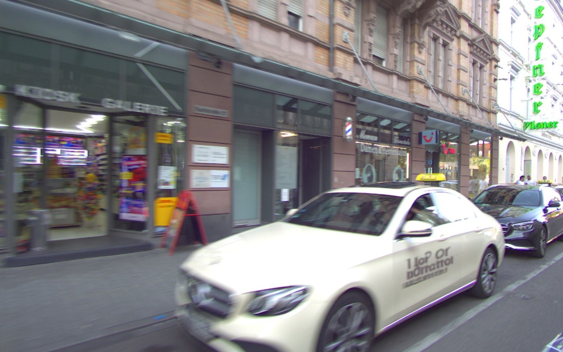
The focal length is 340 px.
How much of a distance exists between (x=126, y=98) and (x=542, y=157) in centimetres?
3101

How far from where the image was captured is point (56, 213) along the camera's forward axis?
7481 millimetres

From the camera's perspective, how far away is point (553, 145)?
2739cm

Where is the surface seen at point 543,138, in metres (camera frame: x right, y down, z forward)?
(19.98, -2.72, 25.32)

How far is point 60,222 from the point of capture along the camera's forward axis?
779 cm

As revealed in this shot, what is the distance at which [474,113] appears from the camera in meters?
16.6

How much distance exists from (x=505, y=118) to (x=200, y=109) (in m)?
19.4

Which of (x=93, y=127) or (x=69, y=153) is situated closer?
(x=93, y=127)

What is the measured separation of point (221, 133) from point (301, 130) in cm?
238

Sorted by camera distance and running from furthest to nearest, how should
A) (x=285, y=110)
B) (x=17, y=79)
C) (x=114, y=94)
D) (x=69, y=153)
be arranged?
1. (x=69, y=153)
2. (x=285, y=110)
3. (x=114, y=94)
4. (x=17, y=79)

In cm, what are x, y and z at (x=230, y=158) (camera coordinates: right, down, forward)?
(-111, -37, 737)

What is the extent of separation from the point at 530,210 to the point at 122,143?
872 centimetres

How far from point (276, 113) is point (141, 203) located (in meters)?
3.67

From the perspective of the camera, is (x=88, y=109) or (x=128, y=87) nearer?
(x=128, y=87)

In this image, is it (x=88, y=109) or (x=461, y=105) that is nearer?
(x=88, y=109)

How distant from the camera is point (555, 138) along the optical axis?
1078 inches

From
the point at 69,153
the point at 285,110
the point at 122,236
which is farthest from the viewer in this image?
the point at 69,153

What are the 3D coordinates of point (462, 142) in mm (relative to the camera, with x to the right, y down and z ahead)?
(8226, -1446, 15197)

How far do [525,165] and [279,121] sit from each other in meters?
21.8

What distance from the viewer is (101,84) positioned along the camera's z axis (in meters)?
5.75

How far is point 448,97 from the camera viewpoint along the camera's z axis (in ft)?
48.4

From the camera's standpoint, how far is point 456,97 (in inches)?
604

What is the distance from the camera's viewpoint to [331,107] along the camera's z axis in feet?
31.1
